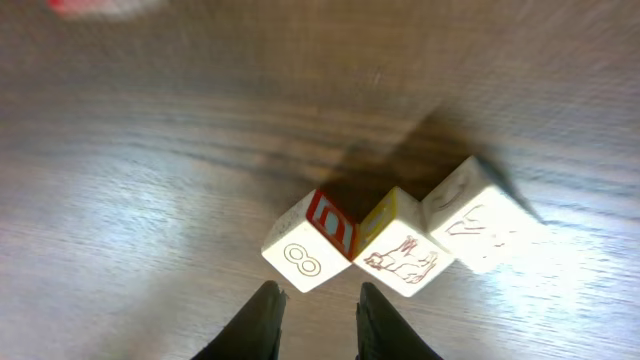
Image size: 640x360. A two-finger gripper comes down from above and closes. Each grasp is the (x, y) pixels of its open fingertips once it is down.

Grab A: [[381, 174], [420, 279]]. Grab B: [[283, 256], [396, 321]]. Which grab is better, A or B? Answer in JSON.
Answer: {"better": "A", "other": "slips"}

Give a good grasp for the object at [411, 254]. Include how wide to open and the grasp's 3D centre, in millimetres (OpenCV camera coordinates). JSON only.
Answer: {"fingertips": [[363, 150], [413, 300]], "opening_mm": 87, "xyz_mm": [36, 26, 156]}

